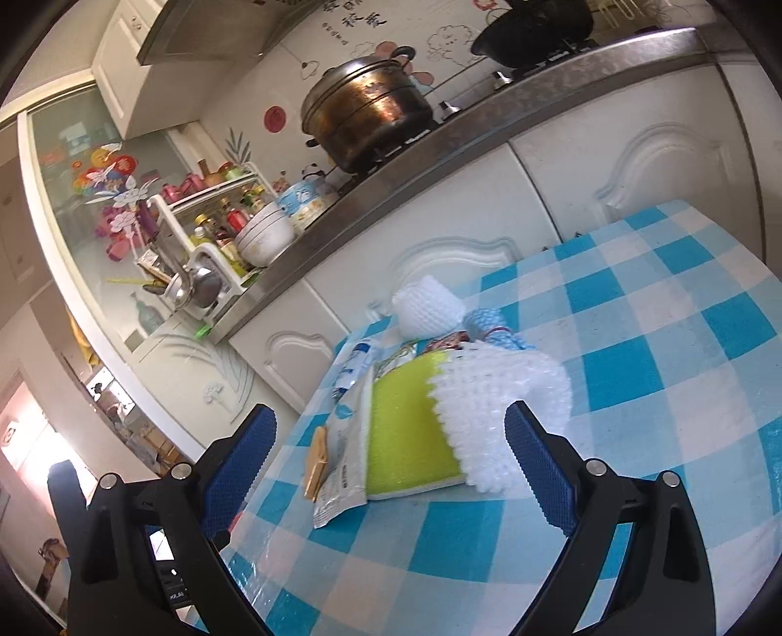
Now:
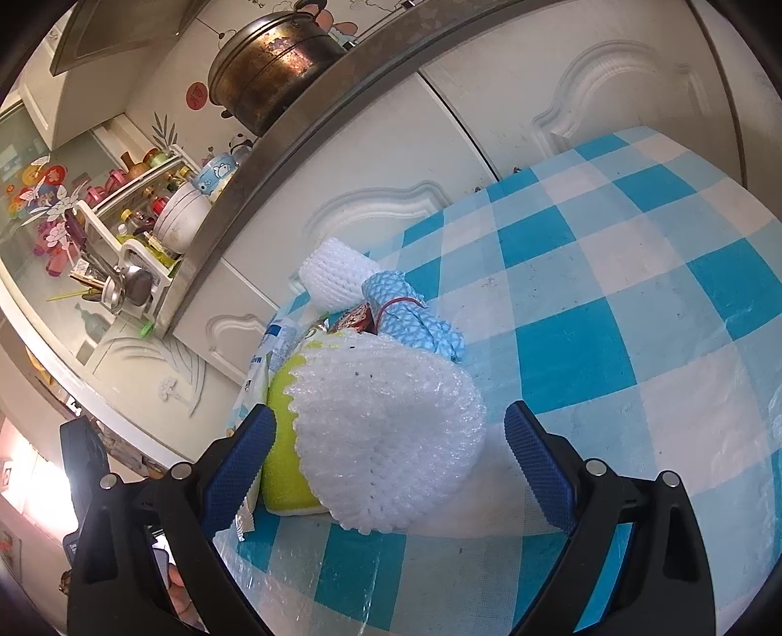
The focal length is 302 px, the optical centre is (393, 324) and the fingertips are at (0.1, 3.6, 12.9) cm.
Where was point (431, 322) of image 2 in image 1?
[526, 346]
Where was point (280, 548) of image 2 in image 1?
[368, 530]
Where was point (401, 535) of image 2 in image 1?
[501, 501]
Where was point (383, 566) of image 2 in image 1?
[485, 528]
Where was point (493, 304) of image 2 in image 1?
[564, 338]
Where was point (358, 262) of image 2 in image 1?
[449, 298]
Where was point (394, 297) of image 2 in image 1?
[495, 326]
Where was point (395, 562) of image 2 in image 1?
[494, 525]
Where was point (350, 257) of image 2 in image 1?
[443, 293]
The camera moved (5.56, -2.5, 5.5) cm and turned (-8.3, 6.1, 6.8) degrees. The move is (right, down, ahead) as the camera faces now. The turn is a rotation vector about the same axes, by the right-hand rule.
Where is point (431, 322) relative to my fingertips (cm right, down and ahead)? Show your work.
Same point in image 1: (526, 346)
Lens distortion: too large to triangulate
Depth ≈ 17.6 cm
Right of the camera = (x - centre x) * depth / focal length = (431 - 393) * 17.6 / 302 = 2.2 cm
Down from the camera = (y - centre y) * depth / focal length = (322 - 324) * 17.6 / 302 = -0.1 cm
Offset = (right, down, depth) - fingertips = (2.2, -0.1, 17.6) - (0.1, 3.6, 12.9) = (2.1, -3.7, 4.7) cm
If I closed now, would that point be between the fingertips? no
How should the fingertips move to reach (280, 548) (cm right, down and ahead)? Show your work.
Same point in image 1: (368, 530)
Lens distortion: too large to triangulate
Depth ≈ 15.6 cm
Right of the camera ≈ -7.9 cm
Down from the camera ≈ 15.6 cm
Offset = (right, down, depth) - fingertips = (-7.9, 15.6, 15.6) - (0.1, 3.6, 12.9) = (-8.0, 12.0, 2.7) cm
If I closed now, would that point be between the fingertips? no
